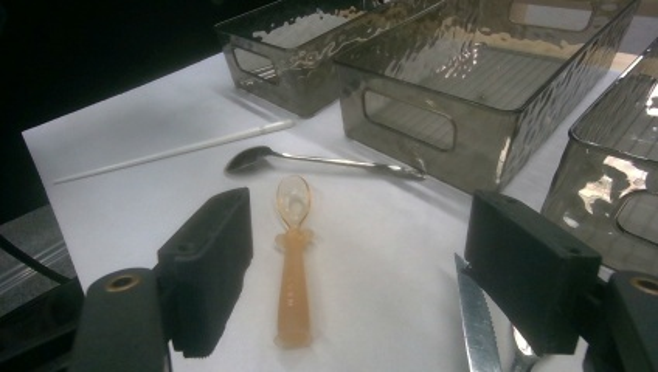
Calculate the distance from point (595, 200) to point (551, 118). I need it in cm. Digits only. 10.7
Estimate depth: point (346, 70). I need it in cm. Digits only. 27.0
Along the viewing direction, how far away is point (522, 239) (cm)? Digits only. 8.0
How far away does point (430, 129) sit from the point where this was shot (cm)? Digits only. 31.5
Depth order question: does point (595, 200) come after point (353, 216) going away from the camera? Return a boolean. false
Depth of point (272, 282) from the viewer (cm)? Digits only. 22.2
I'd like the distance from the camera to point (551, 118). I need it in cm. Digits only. 26.0
